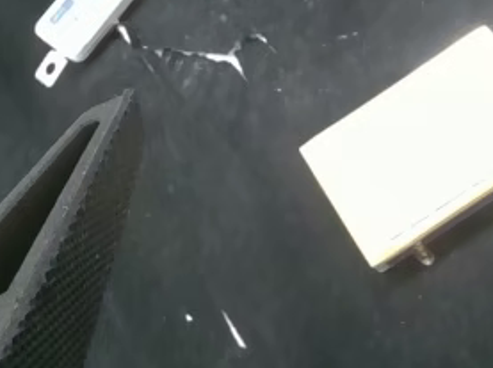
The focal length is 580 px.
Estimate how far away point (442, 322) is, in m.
0.228
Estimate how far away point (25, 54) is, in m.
0.349
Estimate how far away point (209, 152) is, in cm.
28.8
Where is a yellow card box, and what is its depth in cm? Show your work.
Position in the image: (461, 127)
Opposite edges: (395, 84), (476, 203)
Apparent size = √((476 − 395)² + (203 − 84)²) = 144 px
True size ≈ 6.1 cm
Depth = focal length × true size ÷ apparent size = 580 × 6.1 ÷ 144 = 24.6 cm
